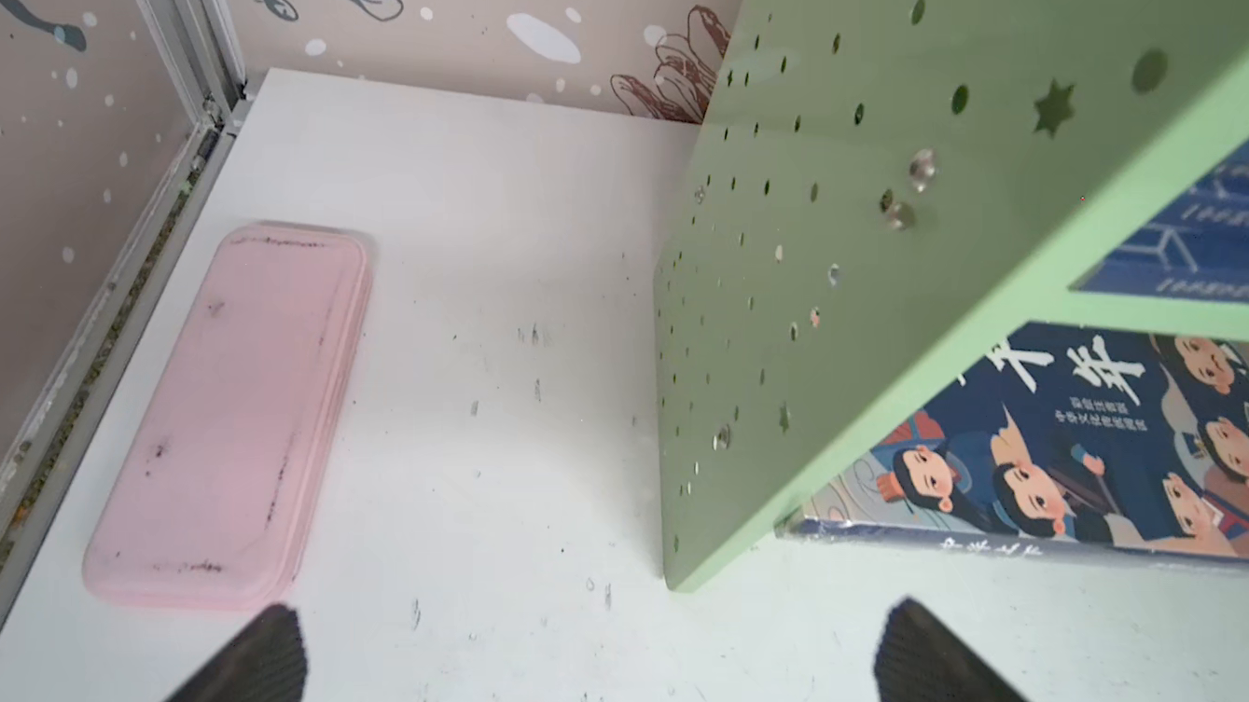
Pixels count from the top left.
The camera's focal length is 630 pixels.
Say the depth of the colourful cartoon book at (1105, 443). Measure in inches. 9.8 inches.
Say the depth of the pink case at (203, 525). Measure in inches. 11.8 inches.
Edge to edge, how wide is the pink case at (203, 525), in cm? 9.5 centimeters.
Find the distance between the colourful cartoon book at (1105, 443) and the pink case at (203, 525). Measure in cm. 39.4 centimeters.
